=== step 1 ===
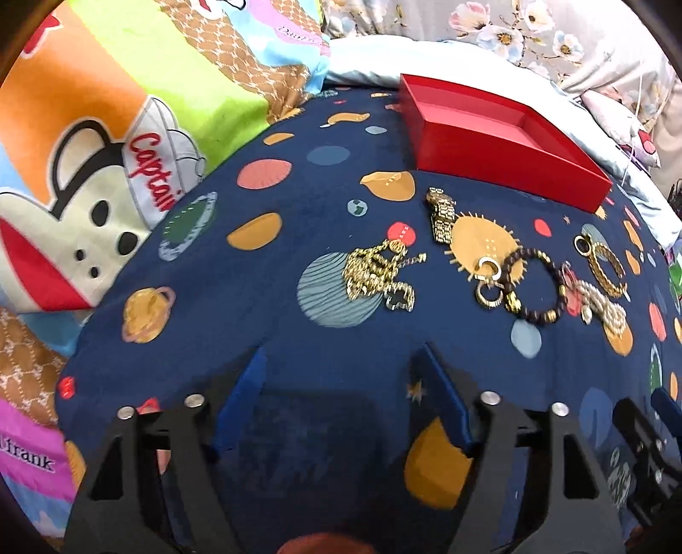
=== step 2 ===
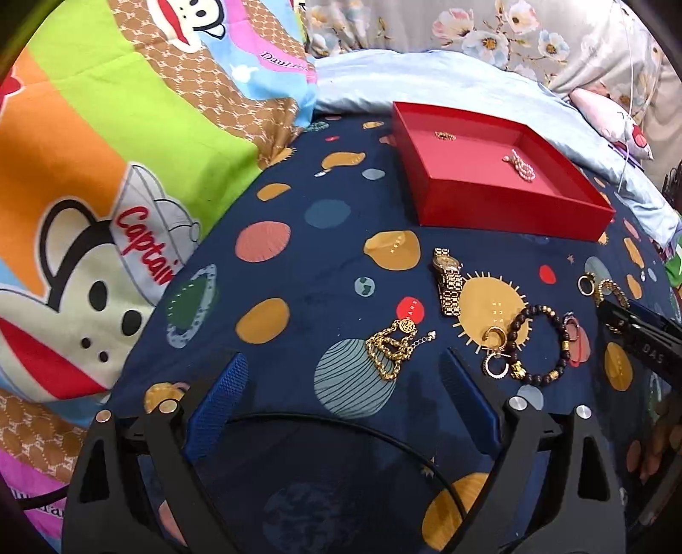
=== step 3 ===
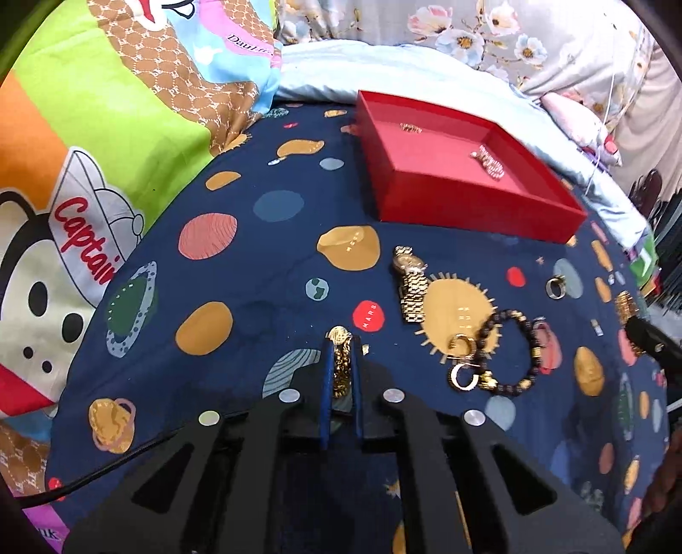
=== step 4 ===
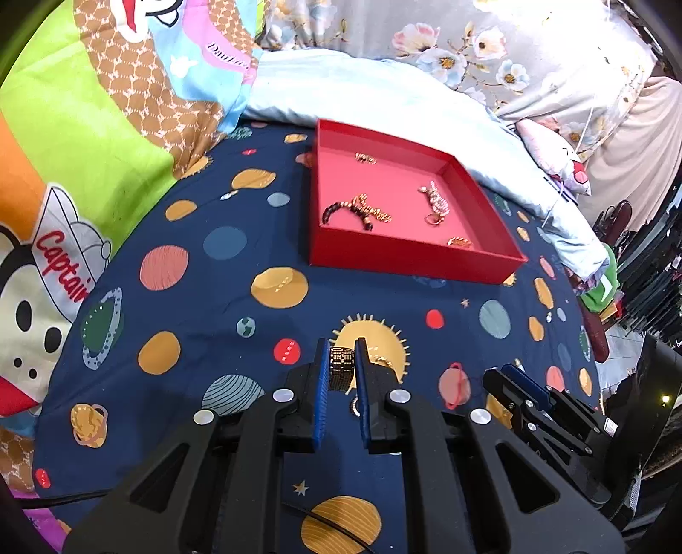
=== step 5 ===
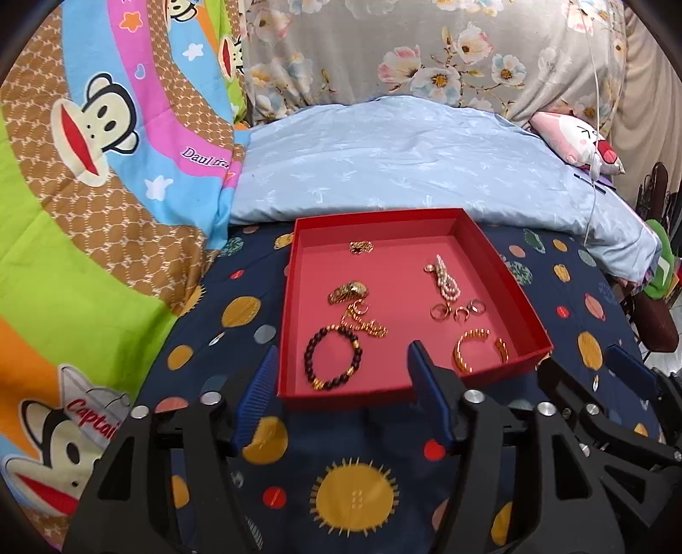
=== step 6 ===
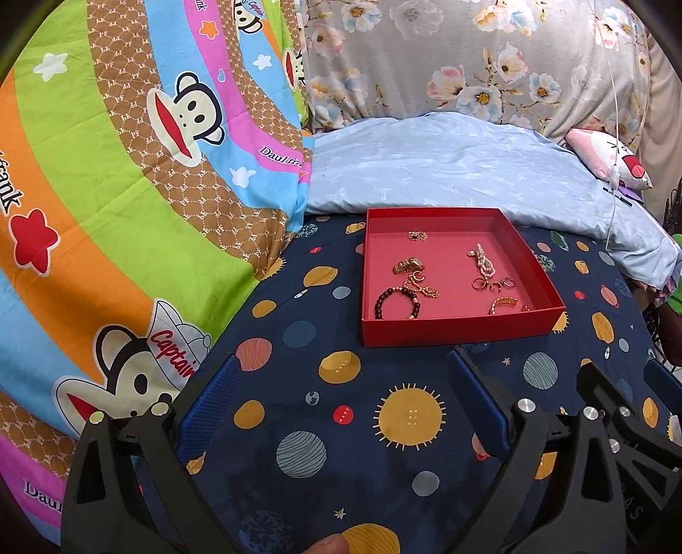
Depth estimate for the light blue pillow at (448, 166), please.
The distance between the lens and the light blue pillow at (448, 166) is 59.4 cm.
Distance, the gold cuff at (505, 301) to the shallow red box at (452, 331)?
The distance of the gold cuff at (505, 301) from the shallow red box at (452, 331) is about 11.4 cm.
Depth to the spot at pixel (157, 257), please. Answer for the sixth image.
Relative to the camera, the spot at pixel (157, 257) sits at a depth of 26.5 cm.
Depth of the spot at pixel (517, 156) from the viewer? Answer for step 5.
Relative to the camera, the spot at pixel (517, 156) sits at a depth of 60.2 cm.
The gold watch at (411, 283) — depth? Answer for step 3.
The range from the camera to the gold watch at (411, 283) is 15.8 cm.
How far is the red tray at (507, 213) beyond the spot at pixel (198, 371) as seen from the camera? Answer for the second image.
Relative to the spot at pixel (198, 371), the red tray at (507, 213) is further back by 4.8 cm.
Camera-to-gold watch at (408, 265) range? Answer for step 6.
The scene depth at the gold watch at (408, 265) is 36.5 cm.
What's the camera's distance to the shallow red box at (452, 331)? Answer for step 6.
Measured from the camera, the shallow red box at (452, 331) is 25.1 cm away.
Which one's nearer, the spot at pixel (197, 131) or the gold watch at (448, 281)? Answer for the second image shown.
Between the gold watch at (448, 281) and the spot at pixel (197, 131), the nearer to the camera turns out to be the gold watch at (448, 281).
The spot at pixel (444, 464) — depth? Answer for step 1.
The spot at pixel (444, 464) sits 8.9 cm from the camera.
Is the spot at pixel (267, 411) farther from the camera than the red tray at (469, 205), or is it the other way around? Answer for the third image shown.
Between the spot at pixel (267, 411) and the red tray at (469, 205), the one lying at greater depth is the red tray at (469, 205).
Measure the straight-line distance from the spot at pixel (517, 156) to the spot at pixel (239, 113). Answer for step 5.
The direct distance between the spot at pixel (517, 156) and the spot at pixel (239, 113) works out to 92.4 cm.
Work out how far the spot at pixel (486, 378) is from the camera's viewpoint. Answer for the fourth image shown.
From where the picture was taken, the spot at pixel (486, 378) is about 17.0 cm away.
